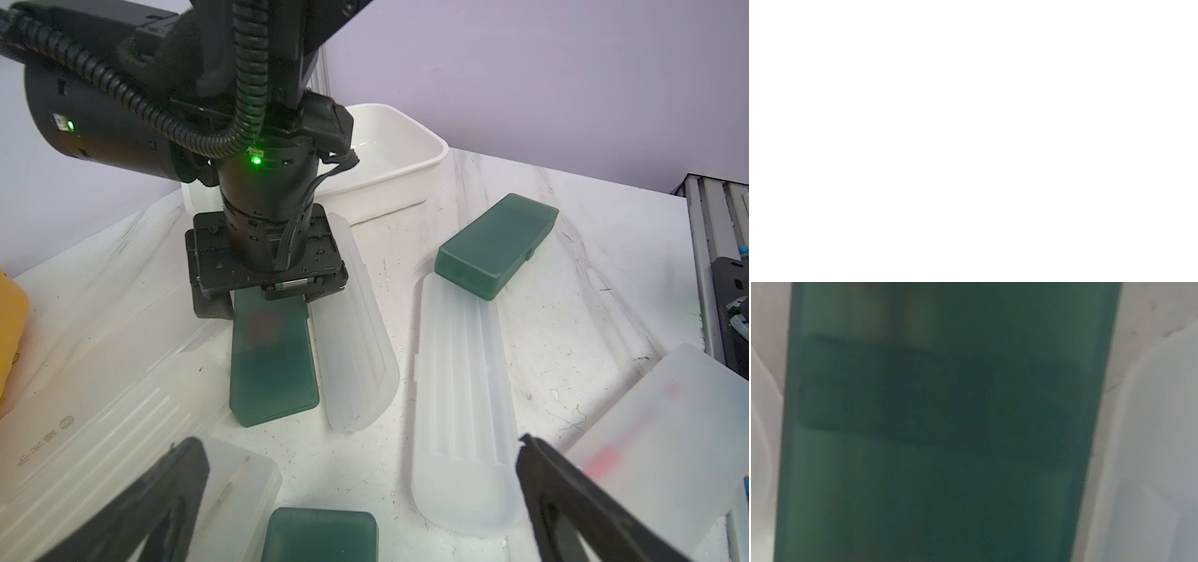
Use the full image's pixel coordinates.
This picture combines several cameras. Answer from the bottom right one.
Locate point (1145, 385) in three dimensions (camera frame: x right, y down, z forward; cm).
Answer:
(4.1, -0.9, 10.4)

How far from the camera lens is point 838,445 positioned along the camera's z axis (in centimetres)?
7.8

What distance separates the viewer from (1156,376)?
103 mm

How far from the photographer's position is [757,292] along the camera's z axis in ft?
0.325

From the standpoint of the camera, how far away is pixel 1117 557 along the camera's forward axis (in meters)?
0.110

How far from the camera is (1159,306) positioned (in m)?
0.102

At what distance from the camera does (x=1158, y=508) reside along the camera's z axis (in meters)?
0.107

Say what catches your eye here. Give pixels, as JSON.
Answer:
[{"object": "dark green pencil case", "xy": [945, 418]}]

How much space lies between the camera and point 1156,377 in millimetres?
103

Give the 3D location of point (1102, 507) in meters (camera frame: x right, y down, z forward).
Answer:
(0.032, 0.020, 0.109)

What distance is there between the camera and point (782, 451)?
0.080 meters

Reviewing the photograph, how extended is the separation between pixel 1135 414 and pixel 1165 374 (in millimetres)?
11
